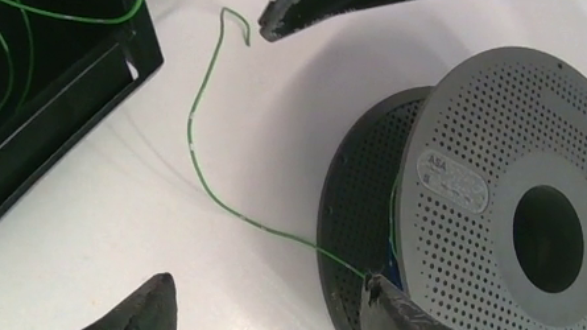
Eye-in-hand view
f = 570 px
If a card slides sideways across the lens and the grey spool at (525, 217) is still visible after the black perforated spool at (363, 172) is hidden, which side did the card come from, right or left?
Left

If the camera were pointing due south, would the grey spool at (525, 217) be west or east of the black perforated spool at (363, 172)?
West

